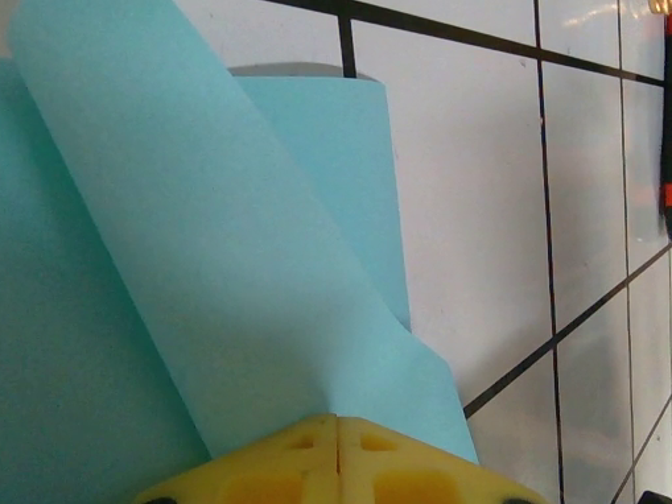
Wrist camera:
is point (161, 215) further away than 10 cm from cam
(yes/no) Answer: No.
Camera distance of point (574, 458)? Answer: 21.0 cm.
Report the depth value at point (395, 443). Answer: 7.9 cm.
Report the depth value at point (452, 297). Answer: 13.6 cm.
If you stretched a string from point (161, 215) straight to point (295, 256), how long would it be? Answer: 2.4 cm.
